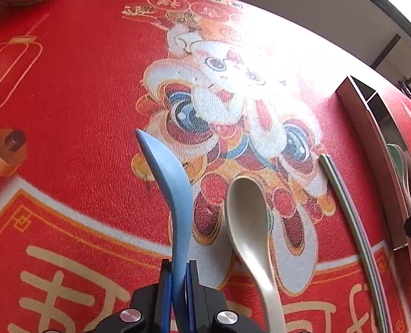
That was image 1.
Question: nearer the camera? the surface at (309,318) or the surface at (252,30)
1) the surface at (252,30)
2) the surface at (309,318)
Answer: 2

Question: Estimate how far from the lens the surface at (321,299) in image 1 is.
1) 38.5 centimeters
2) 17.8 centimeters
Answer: 2

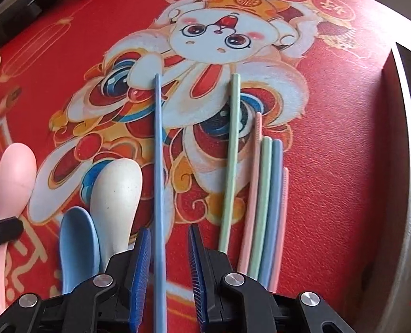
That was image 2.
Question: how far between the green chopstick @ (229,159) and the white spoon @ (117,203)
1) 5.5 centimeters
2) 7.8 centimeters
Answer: 2

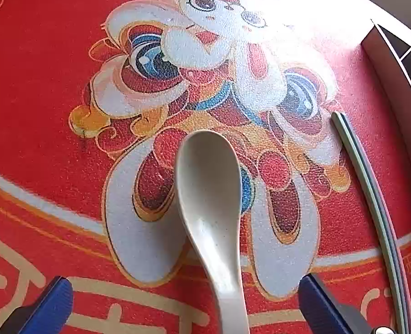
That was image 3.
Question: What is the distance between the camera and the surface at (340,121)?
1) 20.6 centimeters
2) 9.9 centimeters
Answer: 1

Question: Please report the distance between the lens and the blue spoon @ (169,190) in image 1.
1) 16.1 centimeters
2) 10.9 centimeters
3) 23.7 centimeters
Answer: 2

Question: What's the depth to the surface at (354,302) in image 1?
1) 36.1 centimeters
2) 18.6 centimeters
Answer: 2

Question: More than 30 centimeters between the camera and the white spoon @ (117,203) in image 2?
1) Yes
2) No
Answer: 2

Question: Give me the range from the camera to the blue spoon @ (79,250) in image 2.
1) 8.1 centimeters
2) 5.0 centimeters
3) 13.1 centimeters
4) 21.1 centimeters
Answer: 3

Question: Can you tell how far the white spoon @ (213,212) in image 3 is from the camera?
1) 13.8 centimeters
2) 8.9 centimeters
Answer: 1

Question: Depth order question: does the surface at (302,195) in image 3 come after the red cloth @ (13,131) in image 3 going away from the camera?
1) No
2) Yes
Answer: 2

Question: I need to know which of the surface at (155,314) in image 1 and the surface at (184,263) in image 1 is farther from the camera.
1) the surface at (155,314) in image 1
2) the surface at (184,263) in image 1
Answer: 2

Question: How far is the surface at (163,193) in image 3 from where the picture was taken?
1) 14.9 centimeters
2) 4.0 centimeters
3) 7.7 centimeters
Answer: 1

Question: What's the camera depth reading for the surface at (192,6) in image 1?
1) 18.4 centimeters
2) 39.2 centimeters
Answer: 2

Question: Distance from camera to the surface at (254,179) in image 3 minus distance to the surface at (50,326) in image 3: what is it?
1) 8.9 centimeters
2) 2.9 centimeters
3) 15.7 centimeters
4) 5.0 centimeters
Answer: 1

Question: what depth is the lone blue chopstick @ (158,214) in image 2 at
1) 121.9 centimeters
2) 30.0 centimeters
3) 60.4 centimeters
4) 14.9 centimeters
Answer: 4

